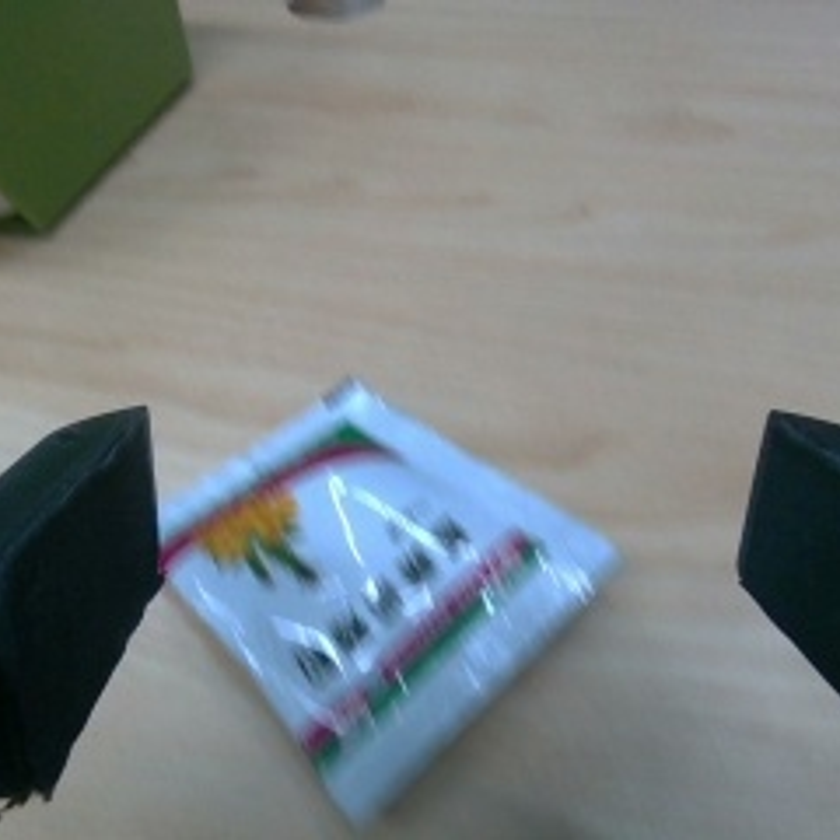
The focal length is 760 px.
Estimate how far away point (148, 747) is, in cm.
14.2
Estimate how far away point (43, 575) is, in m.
0.068
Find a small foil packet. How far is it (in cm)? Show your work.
Location: (383, 572)
Endpoints: (256, 676), (471, 460)
Size in the image = sqrt((471 - 256)^2 + (676 - 460)^2) = 305 px
Actual size ≈ 6.5 cm
Depth = focal length * actual size / size in the image = 760 * 6.5 / 305 = 16.2 cm
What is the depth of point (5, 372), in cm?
21.2
